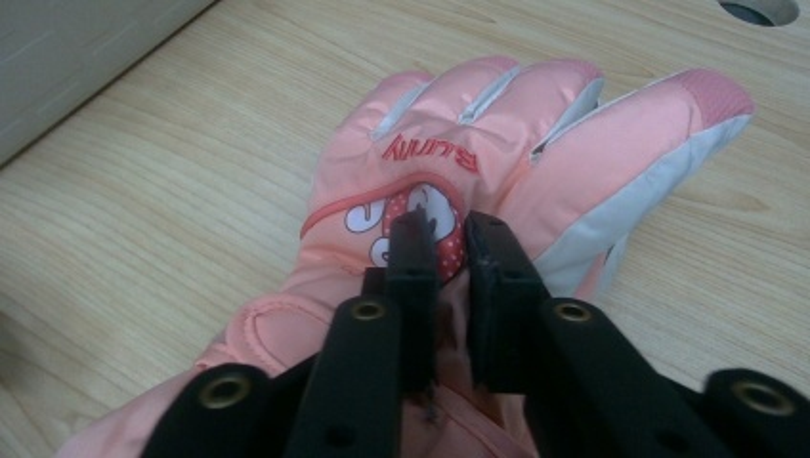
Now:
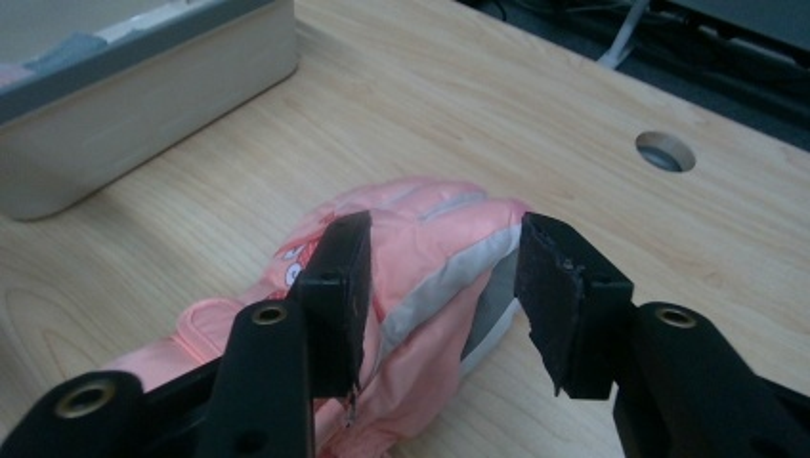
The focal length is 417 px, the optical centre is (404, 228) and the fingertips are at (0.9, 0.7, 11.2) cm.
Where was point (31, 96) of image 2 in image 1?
out of view
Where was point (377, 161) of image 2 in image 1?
[391, 62]
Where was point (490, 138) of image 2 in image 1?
[530, 16]
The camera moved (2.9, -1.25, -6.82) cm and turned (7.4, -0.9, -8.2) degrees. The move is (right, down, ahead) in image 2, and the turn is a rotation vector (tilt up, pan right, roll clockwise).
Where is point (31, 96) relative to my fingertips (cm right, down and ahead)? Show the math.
In image 1: out of view, so can't triangulate
Estimated depth ≈ 21.4 cm
Right of the camera ≈ -19.3 cm
Down from the camera ≈ -6.9 cm
From the fingertips = (right, down, depth) - fingertips = (-19.3, -6.9, 21.4) - (0.9, 0.7, 11.2) = (-20.2, -7.6, 10.2) cm
Would the fingertips close on that exact spot? no
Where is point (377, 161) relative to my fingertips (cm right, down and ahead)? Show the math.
In image 1: (391, 62)
Lens distortion: small
Corrected for the turn = (391, 62) rotated by (-7.4, 0.9, 8.2) degrees = (417, 122)
Parallax in x = 417 - 377 = 40 px
Pixels from centre = 417 - 404 = 13 px
Depth = (focal length · move right - pixels from centre · move ahead) / parallax = (417 · 2.9 - 13 · (-6.82)) / 40 = (1209.3 - (-88.66)) / 40 = 1297.96 / 40 = 32.4 cm
Right of the camera = (x - centre x) · depth / focal length = (377 - 404) · 32.4 / 417 = -2.1 cm
Down from the camera = (y - centre y) · depth / focal length = (161 - 228) · 32.4 / 417 = -5.2 cm
From the fingertips = (right, down, depth) - fingertips = (-2.1, -5.2, 32.4) - (0.9, 0.7, 11.2) = (-3.0, -5.9, 21.2) cm
Would the fingertips close on that exact spot? no
